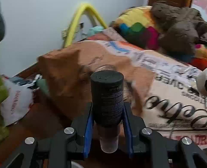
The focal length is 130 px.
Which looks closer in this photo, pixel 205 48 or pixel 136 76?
pixel 136 76

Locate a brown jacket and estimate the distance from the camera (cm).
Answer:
[179, 29], 53.0 cm

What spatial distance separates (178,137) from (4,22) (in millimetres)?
1020

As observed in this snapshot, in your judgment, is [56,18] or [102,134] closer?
[102,134]

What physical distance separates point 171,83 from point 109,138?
42.1cm

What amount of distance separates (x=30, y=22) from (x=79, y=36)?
62.5 cm

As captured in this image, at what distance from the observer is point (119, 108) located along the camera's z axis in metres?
0.104

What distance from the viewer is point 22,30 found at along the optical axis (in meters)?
0.826

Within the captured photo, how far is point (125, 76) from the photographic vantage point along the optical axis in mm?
461

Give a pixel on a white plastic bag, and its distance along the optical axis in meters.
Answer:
(16, 102), 0.713 meters

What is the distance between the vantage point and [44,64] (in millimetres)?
499

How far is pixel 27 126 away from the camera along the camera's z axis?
2.435ft

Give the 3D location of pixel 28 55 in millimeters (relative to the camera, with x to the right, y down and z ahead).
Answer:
(-654, -231, 990)

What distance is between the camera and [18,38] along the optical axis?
83.2cm

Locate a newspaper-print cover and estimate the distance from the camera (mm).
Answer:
[184, 89], 428 mm

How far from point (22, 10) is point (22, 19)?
0.074 meters

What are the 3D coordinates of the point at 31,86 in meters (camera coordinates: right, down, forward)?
(-0.534, 0.027, 0.871)

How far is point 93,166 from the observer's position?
0.625 m

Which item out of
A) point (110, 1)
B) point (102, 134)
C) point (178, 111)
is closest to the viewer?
point (102, 134)

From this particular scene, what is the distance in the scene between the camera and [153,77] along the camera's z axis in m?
0.470
